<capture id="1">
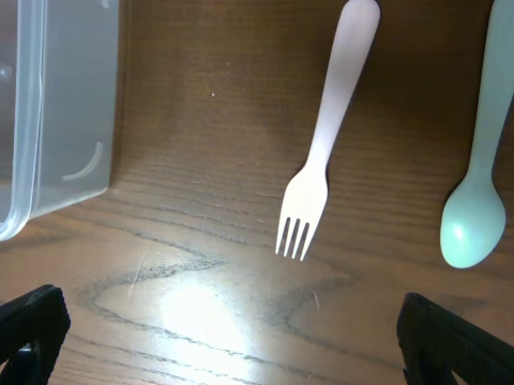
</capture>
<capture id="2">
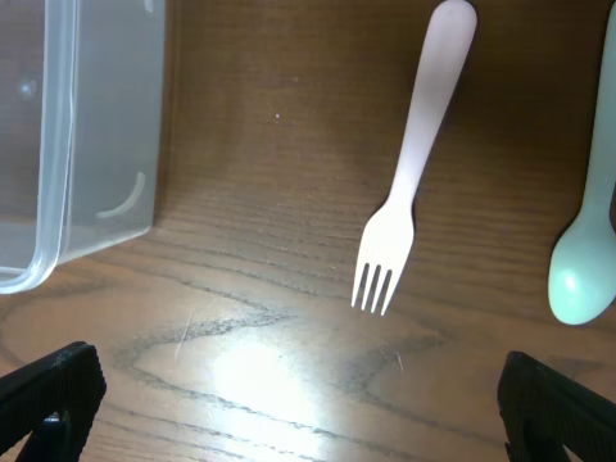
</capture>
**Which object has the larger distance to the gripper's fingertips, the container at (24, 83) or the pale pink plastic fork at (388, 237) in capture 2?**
The container.

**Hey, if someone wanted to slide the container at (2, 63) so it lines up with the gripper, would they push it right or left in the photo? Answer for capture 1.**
Right.

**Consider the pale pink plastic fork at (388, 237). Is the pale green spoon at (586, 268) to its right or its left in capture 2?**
Right.

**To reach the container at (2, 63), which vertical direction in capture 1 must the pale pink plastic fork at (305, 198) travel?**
Up.

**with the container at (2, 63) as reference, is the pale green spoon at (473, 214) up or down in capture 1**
Down.

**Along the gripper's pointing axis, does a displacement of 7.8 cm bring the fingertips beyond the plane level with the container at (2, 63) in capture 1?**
No.

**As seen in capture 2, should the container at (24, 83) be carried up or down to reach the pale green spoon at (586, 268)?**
Down.

